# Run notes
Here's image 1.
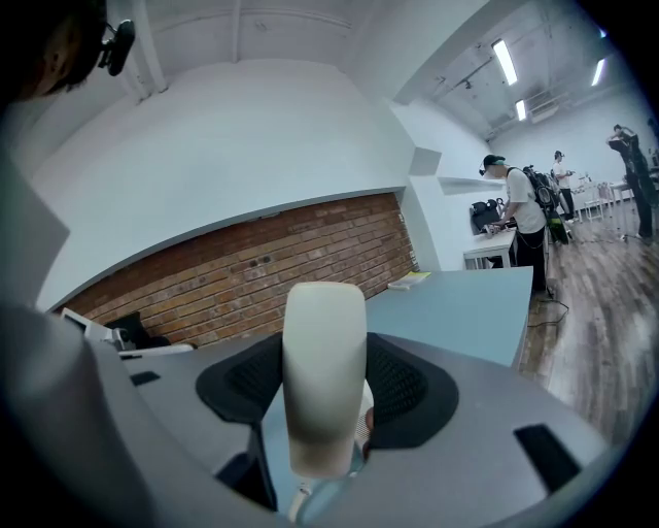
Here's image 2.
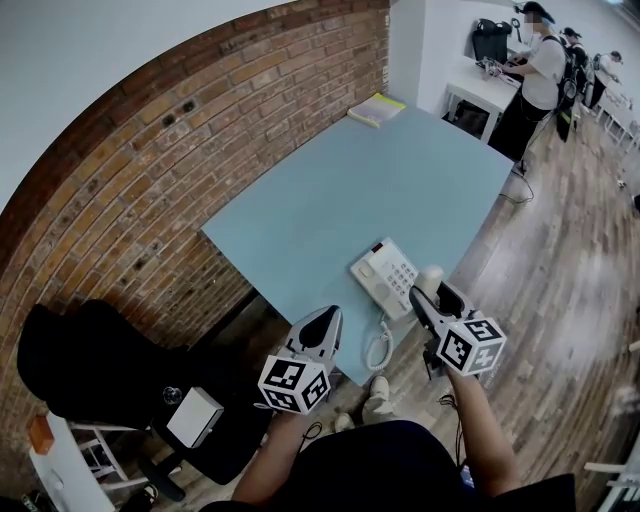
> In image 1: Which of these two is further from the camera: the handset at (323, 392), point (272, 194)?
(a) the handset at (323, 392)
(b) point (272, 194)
b
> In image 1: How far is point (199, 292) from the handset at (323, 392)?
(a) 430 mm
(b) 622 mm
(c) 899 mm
c
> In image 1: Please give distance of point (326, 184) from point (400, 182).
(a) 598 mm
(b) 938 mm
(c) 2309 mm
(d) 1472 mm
a
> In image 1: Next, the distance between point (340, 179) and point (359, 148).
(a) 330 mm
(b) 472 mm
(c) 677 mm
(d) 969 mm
a
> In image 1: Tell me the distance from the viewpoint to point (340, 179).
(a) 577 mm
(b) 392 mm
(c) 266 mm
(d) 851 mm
d
